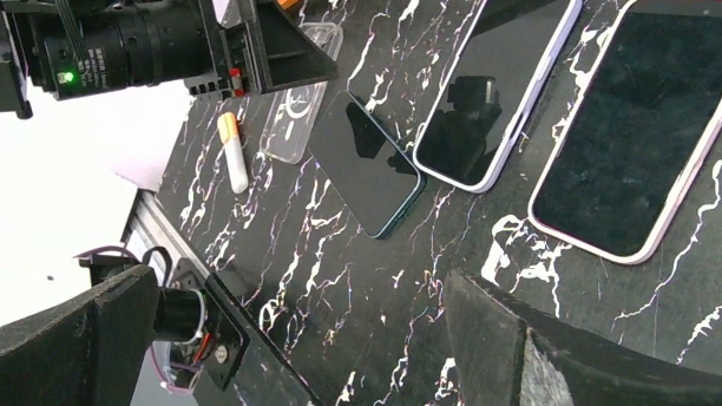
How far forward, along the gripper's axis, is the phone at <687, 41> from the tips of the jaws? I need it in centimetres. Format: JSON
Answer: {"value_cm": 16.5}
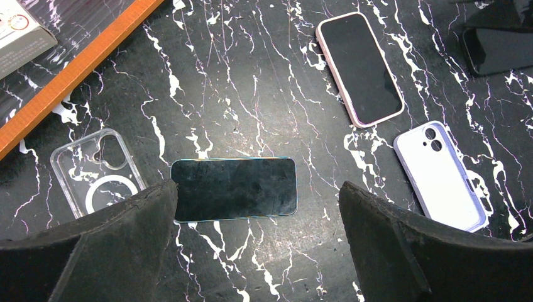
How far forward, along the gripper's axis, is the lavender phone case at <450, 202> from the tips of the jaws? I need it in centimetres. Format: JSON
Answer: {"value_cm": 9.5}
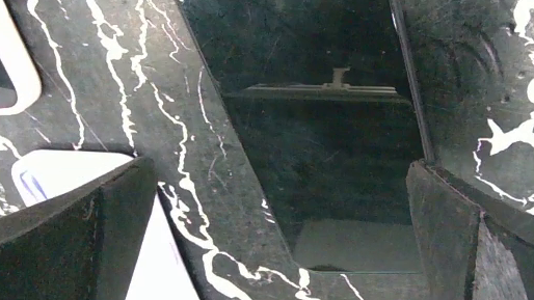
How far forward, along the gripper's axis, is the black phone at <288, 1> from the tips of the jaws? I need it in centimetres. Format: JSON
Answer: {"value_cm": 3.7}
